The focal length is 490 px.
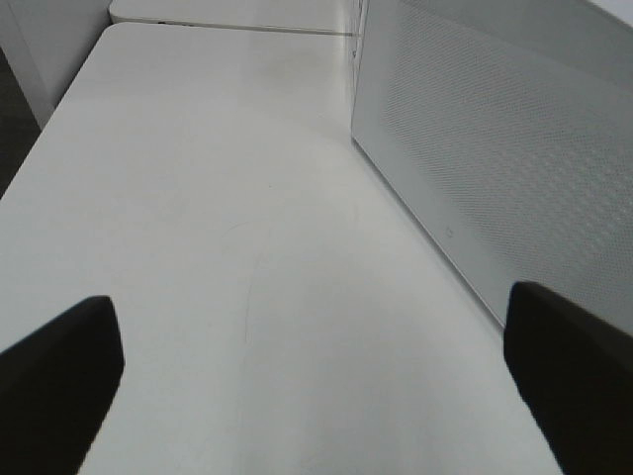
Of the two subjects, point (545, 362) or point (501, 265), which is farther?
point (501, 265)

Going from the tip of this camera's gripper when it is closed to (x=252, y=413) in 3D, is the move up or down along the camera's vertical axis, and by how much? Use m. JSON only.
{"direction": "down", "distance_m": 0.106}

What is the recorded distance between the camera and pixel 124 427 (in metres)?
0.33

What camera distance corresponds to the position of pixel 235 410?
0.34m

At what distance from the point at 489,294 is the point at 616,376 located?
334 mm

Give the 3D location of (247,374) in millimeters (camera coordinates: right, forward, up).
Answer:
(-49, 362, -117)

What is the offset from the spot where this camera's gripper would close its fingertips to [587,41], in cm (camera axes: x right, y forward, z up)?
(14.1, 13.4, 12.2)

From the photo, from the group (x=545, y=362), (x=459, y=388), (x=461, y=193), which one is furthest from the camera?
(x=461, y=193)

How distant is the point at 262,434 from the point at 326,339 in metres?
0.08

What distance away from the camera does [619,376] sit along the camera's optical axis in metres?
0.08

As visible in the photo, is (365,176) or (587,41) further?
(365,176)

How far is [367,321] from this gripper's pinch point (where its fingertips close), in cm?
28.3

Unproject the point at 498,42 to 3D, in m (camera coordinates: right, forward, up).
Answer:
(0.116, 0.309, 0.109)

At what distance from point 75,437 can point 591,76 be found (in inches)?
10.90

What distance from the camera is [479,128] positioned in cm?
35.0

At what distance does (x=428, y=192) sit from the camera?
1.421 feet

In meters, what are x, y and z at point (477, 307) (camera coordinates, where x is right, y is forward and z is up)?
(0.136, 0.410, -0.076)

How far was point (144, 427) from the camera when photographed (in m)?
0.33

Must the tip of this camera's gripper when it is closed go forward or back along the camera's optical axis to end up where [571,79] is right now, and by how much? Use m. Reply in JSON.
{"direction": "forward", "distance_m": 0.149}

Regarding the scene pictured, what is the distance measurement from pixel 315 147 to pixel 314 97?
0.09 meters

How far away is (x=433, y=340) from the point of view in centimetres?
38.7

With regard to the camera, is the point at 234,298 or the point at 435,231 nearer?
the point at 234,298

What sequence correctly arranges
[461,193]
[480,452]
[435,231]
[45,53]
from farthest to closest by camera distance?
[45,53], [435,231], [461,193], [480,452]

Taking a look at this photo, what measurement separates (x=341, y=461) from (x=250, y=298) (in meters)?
0.14

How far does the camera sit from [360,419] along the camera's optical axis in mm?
345

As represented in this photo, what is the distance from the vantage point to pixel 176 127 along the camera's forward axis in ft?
1.79

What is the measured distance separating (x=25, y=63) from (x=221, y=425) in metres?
0.44
